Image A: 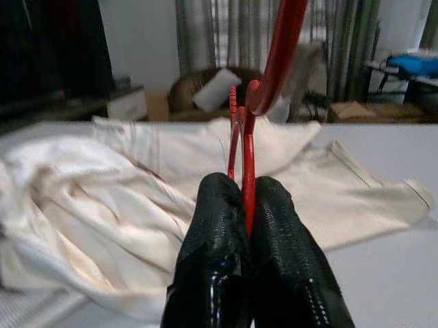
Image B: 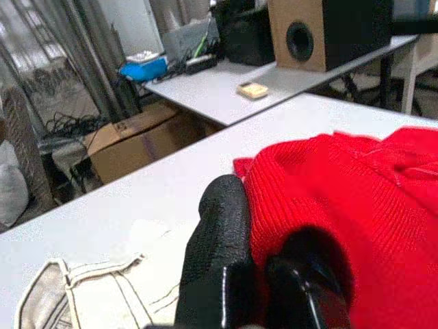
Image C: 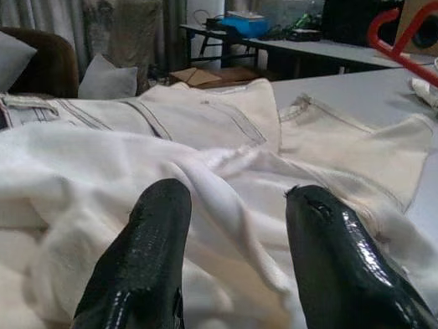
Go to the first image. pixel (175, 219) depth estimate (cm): 29.7
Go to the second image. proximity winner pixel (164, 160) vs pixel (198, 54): pixel (164, 160)
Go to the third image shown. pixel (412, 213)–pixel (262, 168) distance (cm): 18.5
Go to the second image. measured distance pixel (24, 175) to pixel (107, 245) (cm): 83.9
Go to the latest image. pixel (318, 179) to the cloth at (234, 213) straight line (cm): 15.4
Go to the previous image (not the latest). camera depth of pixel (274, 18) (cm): 86.4
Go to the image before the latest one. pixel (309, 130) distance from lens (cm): 54.1
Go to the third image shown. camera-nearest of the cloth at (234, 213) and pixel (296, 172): cloth at (234, 213)
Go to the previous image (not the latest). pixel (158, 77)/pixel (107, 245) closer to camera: pixel (107, 245)
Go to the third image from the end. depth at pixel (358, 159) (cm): 52.4
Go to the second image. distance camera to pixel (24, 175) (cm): 102.7
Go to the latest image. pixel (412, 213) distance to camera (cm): 33.3
